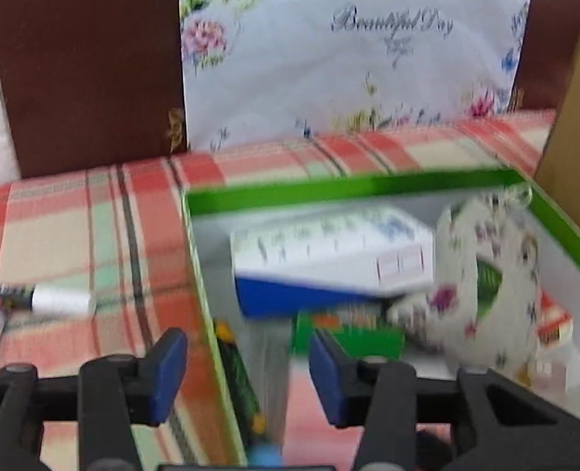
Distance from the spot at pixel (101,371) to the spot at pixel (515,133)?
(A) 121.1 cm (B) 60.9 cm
B
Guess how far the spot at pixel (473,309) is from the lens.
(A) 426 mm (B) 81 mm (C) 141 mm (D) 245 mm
D
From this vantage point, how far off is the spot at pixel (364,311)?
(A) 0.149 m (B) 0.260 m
B
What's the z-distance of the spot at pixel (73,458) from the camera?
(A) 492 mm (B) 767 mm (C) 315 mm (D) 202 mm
D
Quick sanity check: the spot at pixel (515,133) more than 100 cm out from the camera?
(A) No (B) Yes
A
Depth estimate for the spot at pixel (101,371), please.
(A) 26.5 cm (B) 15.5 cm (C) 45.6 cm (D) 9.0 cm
D
